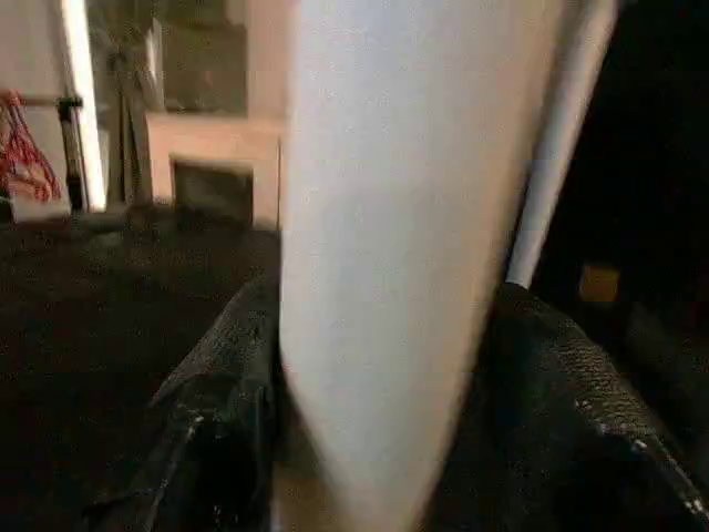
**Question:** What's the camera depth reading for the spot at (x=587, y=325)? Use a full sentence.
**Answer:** In camera coordinates, the spot at (x=587, y=325) has a depth of 0.643 metres.

